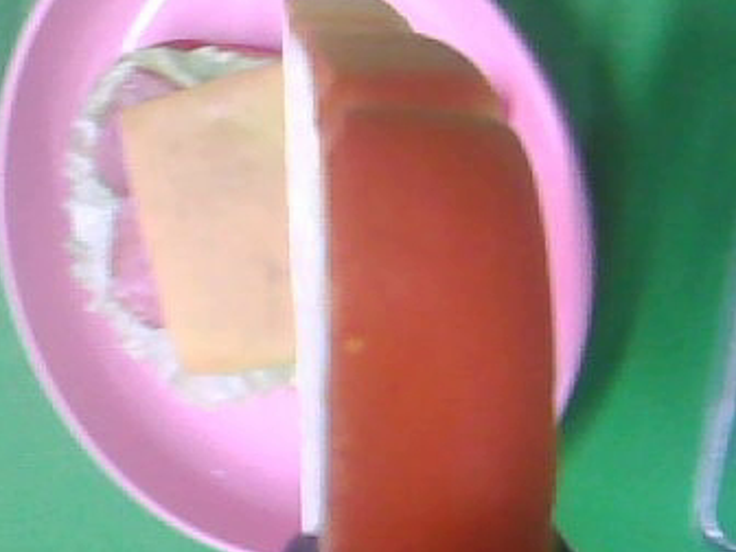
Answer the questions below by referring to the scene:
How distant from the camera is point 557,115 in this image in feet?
0.947

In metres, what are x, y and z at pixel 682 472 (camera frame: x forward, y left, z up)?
(0.310, -0.090, -0.056)

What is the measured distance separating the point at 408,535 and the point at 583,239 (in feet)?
0.732

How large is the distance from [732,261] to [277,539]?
16.9 centimetres

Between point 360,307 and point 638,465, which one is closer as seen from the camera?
point 360,307

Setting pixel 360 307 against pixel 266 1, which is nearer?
pixel 360 307

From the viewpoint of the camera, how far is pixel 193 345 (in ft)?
1.131

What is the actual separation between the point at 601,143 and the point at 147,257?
0.145m

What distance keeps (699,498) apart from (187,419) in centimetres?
17.5

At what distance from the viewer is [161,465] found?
0.378 m

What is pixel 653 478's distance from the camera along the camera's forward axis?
314 mm

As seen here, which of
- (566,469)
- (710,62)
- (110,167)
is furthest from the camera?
(110,167)

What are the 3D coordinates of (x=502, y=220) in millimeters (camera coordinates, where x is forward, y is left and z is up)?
(80, -10, 4)

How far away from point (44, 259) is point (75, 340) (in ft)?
0.097

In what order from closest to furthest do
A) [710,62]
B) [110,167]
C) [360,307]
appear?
[360,307] → [710,62] → [110,167]

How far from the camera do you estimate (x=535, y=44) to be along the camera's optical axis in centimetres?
31.7

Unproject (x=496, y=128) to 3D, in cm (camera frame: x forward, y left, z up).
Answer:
(8.5, -1.0, 1.1)

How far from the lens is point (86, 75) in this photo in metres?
0.376

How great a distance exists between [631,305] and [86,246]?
0.179 meters

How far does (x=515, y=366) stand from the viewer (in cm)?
7.8

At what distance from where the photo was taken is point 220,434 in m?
0.380

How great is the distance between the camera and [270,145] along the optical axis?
0.330 metres

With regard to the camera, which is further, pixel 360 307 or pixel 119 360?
pixel 119 360
